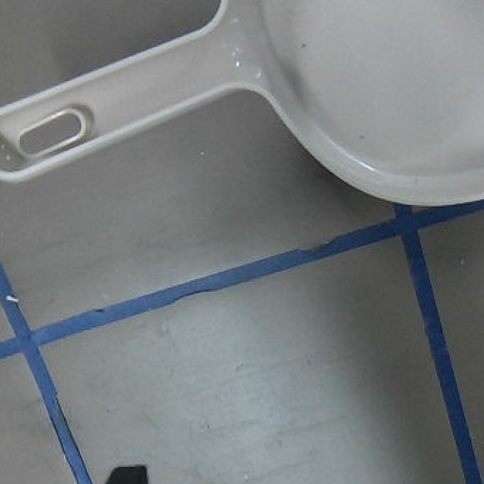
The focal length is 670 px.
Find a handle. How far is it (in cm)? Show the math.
Location: (47, 130)
Endpoints: (98, 70), (131, 134)
Size in pixels = sqrt((131 - 98)^2 + (134 - 70)^2) = 72 px
Real size ≈ 3.6 cm
Distance from the camera = focal length * real size / size in pixels = 670 * 3.6 / 72 = 33.5 cm
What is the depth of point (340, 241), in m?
0.389
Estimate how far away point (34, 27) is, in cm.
36.0
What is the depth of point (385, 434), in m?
0.419
